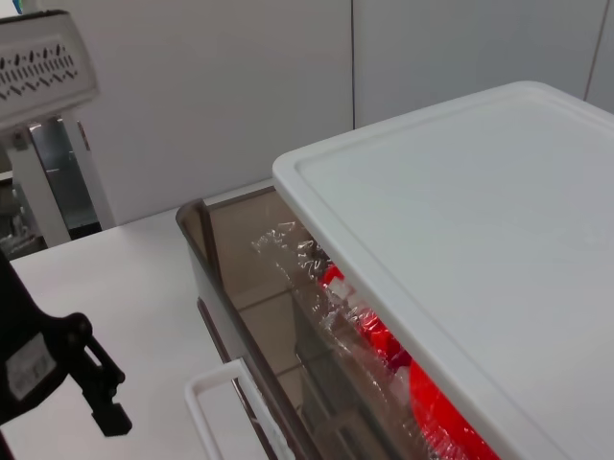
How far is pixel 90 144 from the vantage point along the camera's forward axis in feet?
2.26

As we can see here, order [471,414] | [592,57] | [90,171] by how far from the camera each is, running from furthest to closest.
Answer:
1. [90,171]
2. [592,57]
3. [471,414]

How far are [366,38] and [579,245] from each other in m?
0.48

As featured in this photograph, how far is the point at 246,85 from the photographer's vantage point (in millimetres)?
720

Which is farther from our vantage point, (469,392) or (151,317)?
(151,317)

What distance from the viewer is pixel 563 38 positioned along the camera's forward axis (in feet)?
1.83

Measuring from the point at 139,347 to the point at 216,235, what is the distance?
232 millimetres

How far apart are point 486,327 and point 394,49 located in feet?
1.65

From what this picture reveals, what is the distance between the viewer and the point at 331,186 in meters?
0.36

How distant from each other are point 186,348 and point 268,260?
0.20m

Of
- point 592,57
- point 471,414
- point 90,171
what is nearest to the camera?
point 471,414

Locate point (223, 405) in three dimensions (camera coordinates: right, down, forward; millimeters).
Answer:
(-62, 164, 540)

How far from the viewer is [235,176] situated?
2.621 feet

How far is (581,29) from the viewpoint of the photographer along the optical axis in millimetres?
539

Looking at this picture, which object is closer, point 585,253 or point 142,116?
point 585,253

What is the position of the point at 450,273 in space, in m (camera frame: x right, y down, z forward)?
(0.080, 0.025, 0.301)

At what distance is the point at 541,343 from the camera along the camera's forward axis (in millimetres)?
269

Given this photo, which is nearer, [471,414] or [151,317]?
[471,414]

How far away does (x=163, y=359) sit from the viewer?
0.58 m

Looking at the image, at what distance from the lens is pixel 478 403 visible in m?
0.24

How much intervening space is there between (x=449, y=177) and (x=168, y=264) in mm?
400

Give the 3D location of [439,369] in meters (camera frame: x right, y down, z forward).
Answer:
(0.063, 0.062, 0.255)

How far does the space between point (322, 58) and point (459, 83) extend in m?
0.17
